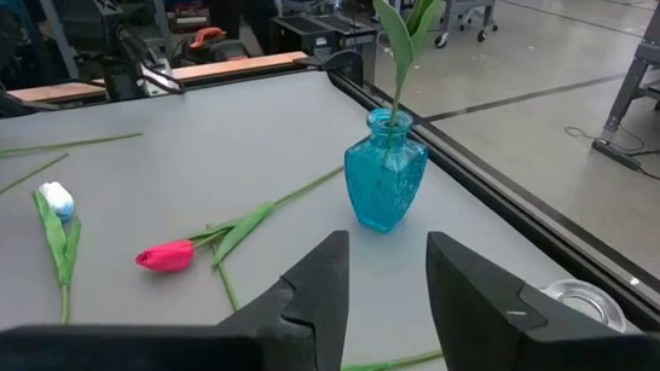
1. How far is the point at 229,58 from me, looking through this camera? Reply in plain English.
71.8 in, roughly.
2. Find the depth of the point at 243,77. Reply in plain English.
31.2 in.
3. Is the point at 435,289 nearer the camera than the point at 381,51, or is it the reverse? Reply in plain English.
Should be the point at 435,289.
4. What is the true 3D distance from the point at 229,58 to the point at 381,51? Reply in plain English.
The distance is about 76.4 in.
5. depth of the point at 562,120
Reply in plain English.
The depth is 95.3 in.
